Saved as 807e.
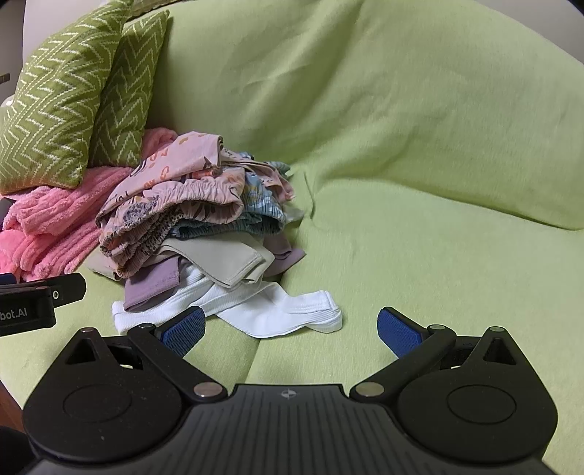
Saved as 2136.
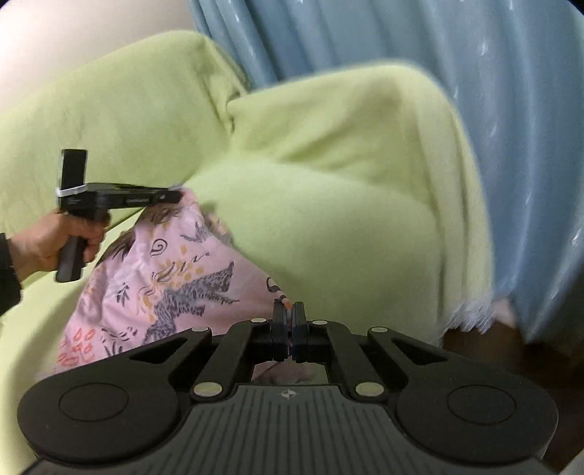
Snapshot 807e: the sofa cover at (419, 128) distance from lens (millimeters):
394
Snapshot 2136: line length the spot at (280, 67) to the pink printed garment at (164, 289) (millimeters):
639
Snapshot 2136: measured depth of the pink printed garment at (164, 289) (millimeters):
251
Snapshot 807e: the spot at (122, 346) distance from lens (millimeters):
78
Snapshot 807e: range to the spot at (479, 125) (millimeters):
347
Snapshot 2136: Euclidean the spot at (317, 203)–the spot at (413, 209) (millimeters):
126
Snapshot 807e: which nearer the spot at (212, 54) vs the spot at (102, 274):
spot at (102, 274)
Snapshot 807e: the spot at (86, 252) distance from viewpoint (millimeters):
322
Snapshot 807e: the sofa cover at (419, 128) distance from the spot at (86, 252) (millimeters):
570
